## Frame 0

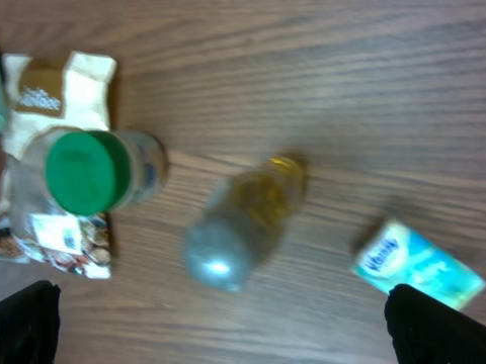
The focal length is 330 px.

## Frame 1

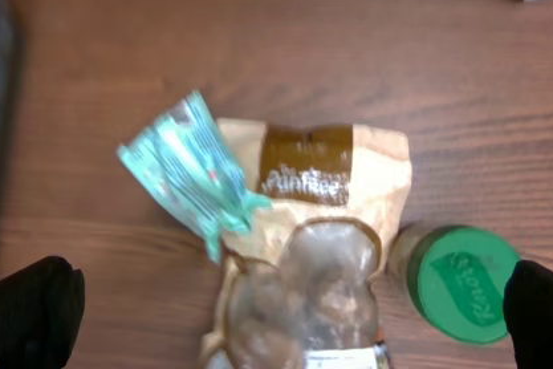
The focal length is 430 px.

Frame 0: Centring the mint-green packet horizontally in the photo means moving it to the left.
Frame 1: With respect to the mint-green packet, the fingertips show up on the right side of the frame.
